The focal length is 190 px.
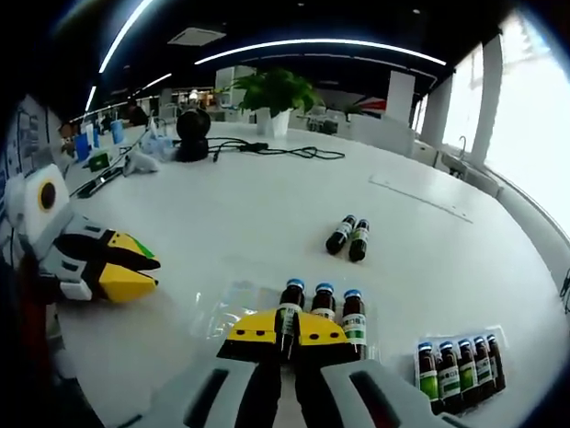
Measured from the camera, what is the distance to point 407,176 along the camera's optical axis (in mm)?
525

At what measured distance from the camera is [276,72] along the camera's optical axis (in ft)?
2.055

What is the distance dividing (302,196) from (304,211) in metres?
0.046

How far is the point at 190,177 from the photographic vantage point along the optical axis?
14.50 inches

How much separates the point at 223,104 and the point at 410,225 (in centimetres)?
538.0

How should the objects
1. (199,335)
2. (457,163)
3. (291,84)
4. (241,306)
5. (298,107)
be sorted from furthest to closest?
1. (457,163)
2. (298,107)
3. (291,84)
4. (241,306)
5. (199,335)

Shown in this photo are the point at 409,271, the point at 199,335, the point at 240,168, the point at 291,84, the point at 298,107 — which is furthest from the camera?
the point at 298,107

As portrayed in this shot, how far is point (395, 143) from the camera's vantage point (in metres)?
1.135

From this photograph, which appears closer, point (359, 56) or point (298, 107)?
point (298, 107)

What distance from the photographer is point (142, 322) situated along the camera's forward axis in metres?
0.111

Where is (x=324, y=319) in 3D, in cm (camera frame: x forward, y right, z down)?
(8.9, 2.0, 5.5)

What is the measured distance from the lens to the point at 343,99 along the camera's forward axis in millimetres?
4960

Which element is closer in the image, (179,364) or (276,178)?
(179,364)

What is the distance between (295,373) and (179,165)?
0.494 metres

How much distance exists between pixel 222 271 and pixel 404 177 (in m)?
0.567

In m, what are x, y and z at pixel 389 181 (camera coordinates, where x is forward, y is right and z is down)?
(0.447, 0.268, -0.085)

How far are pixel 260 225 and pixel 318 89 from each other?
6238 millimetres

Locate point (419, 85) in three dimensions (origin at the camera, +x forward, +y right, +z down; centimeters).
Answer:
(371.3, 385.4, -382.7)

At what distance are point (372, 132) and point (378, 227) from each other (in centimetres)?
119.8

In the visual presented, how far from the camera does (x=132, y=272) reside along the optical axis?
4.29 inches

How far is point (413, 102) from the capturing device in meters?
4.211

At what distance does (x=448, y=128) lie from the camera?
2712 millimetres
